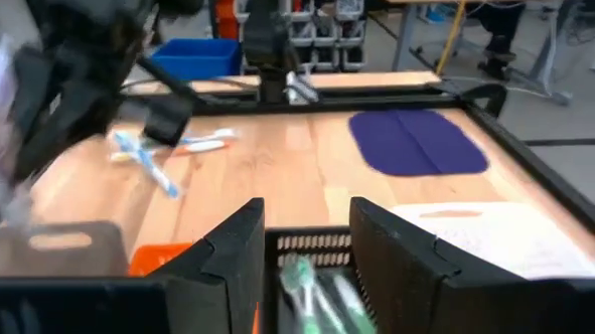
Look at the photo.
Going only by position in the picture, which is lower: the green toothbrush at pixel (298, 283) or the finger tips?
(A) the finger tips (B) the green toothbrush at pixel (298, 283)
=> (B) the green toothbrush at pixel (298, 283)
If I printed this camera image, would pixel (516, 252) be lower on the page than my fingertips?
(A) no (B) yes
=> (B) yes
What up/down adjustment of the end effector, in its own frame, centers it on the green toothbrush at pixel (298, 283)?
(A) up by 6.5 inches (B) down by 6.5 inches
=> (B) down by 6.5 inches
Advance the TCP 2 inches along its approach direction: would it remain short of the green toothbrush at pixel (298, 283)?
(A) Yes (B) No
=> (A) Yes
